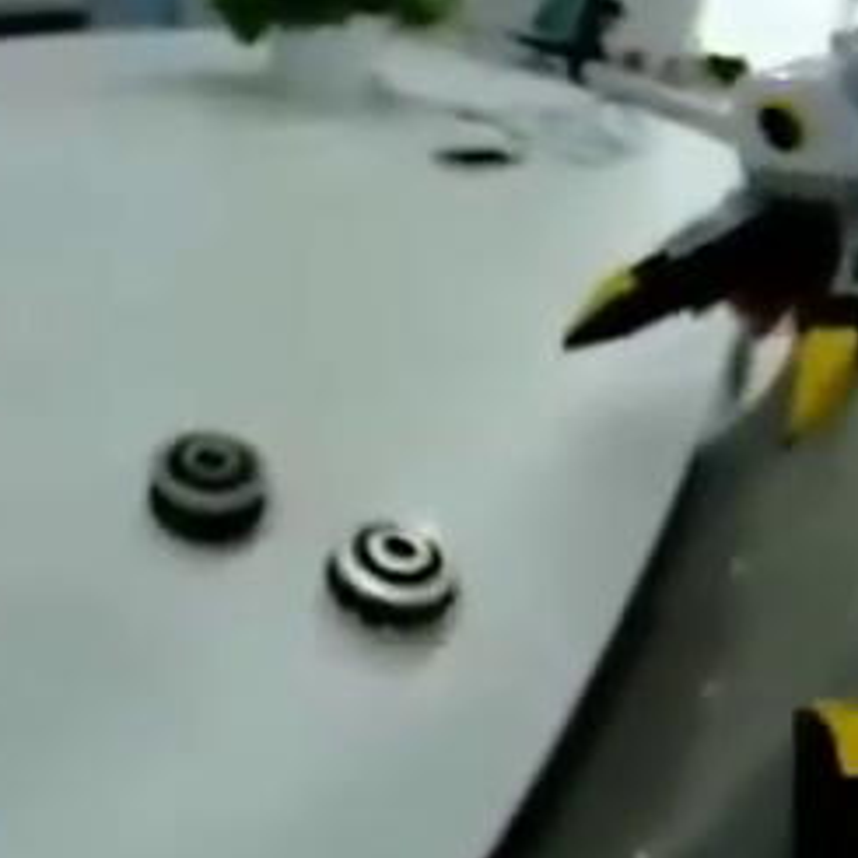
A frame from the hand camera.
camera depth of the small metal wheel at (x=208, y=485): 24.9 centimeters
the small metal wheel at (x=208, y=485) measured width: 4.2 centimeters
